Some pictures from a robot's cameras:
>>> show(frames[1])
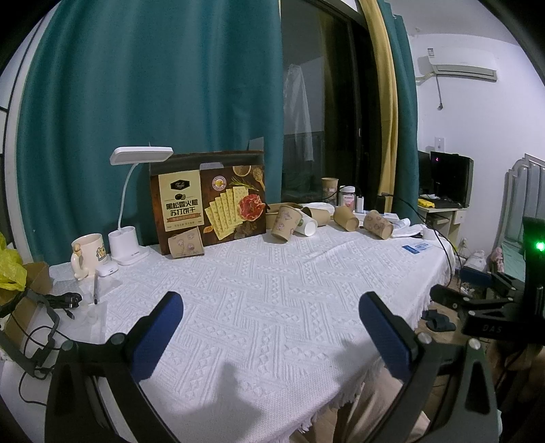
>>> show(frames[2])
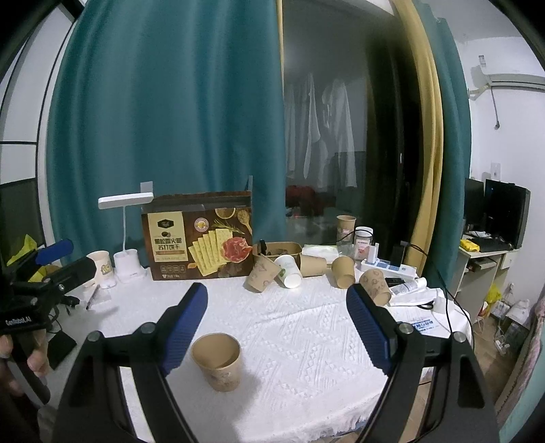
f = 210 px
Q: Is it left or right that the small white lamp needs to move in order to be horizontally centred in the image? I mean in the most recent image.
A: Right.
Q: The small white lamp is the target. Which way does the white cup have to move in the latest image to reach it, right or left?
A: Left.
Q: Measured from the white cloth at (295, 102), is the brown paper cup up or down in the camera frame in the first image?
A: Down.
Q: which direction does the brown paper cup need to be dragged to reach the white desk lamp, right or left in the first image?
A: Left.
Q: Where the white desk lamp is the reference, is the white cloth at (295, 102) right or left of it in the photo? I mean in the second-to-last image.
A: Right.
